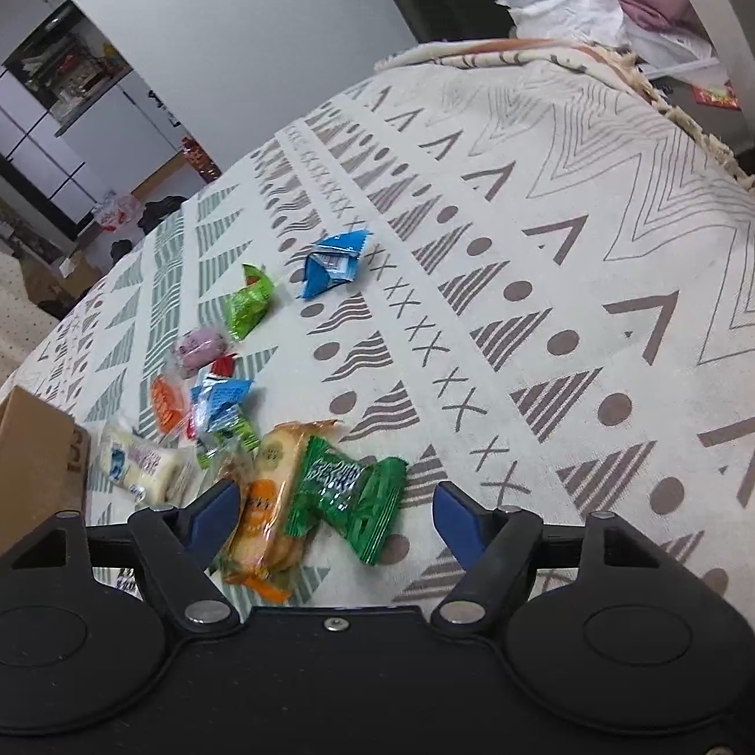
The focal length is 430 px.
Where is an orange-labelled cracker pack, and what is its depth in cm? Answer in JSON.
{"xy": [261, 559], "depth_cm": 19.3}
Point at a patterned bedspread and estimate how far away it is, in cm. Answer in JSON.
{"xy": [561, 326], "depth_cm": 19.8}
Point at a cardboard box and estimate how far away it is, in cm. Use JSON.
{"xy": [25, 462], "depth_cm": 29.2}
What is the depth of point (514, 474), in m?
0.18
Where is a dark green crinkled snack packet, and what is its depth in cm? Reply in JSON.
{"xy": [354, 496], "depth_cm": 18.4}
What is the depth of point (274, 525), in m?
0.20
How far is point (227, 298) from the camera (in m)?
0.38
